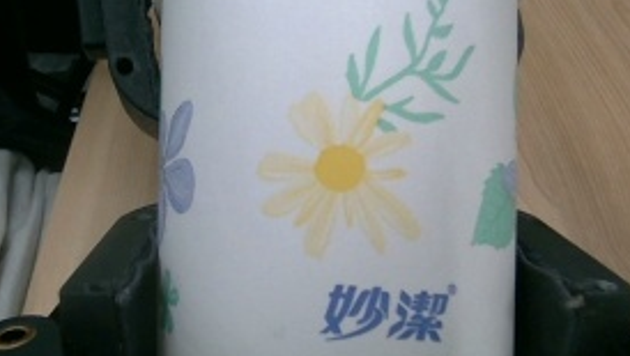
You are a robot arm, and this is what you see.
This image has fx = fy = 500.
> what's the real distance the point at (290, 42) to the point at (352, 194)
Report lengths in millimeters.
22 millimeters
> Please tell me the depth of the point at (605, 150) as seen from the camera. Report lengths in millimeters.
256 millimeters
> Out of the point at (575, 93) and the point at (194, 329), which is closer in?
the point at (194, 329)
> How far is the point at (79, 205) from me, looking through this camera (millimeters)?
265 millimeters
> Find the real distance, not the image one, between the point at (194, 329) and the point at (615, 76). Report lengths in millimeters.
296 millimeters
> Please report the distance between the lens and the point at (615, 76). Report lengths in millimeters.
290 millimeters
